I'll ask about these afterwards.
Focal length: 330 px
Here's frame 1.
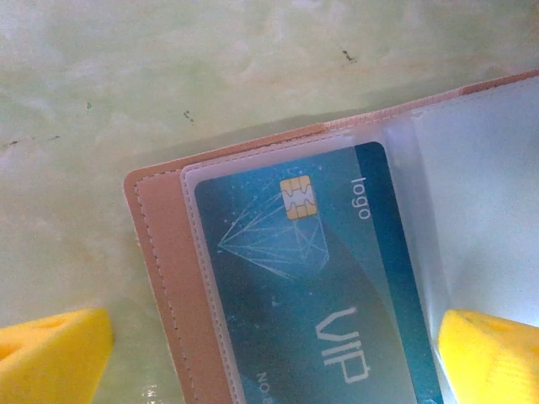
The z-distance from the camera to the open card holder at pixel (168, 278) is 9.7 cm.
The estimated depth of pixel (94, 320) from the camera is 8.7 cm.
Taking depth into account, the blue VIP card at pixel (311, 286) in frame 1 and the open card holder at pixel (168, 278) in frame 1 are 4.2 cm apart.
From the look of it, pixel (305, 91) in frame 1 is 10.2 cm from the camera.
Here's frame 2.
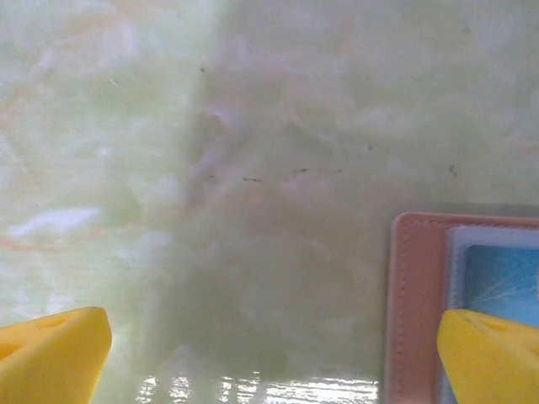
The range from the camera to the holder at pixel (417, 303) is 10.9 cm.
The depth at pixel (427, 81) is 11.1 cm.
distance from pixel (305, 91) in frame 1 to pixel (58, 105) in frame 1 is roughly 7.3 cm
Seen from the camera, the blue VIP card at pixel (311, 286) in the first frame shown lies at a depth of 9.6 cm.
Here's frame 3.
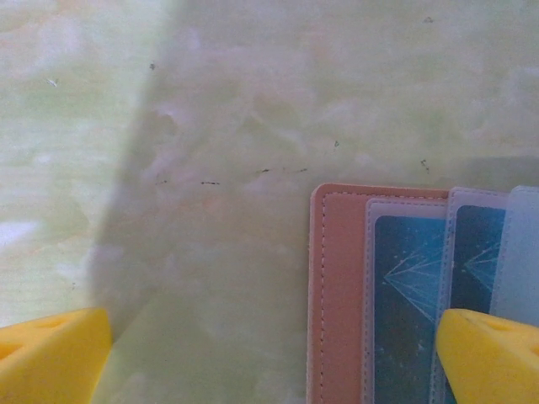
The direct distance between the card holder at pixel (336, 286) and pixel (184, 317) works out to 4.6 cm.
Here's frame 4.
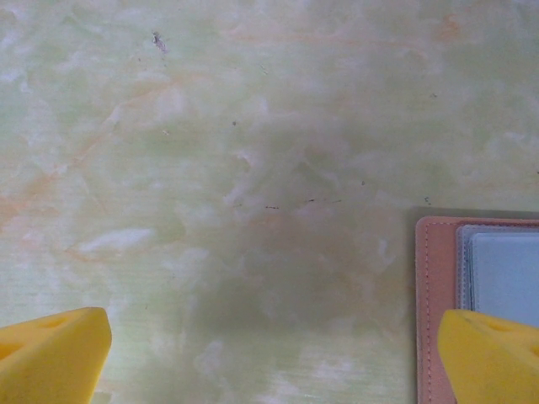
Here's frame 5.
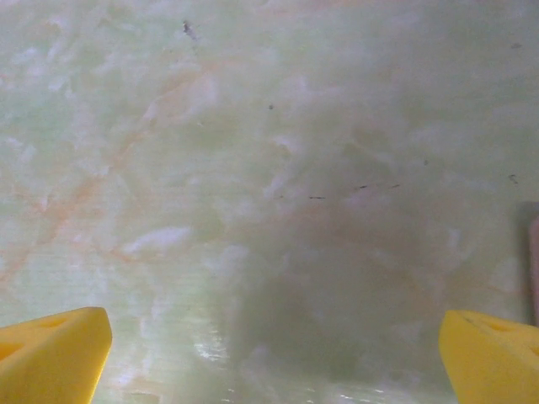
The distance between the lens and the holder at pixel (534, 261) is 10.9 cm.
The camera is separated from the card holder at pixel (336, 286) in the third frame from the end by 9.9 cm.
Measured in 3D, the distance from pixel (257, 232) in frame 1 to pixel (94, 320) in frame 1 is 4.9 cm.
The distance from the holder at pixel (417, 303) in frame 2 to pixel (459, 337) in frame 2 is 2.5 cm.
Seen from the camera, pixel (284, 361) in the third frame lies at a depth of 9.8 cm.
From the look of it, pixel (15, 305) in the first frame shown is 9.3 cm from the camera.
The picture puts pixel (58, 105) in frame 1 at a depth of 9.6 cm.
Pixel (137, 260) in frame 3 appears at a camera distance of 9.7 cm.
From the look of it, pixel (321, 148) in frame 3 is 10.3 cm from the camera.
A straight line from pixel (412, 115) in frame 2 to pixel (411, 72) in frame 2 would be 1.5 cm long.
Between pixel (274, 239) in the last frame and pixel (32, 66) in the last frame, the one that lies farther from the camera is pixel (32, 66) in the last frame.
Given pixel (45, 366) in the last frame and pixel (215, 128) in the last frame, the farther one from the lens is pixel (215, 128) in the last frame.
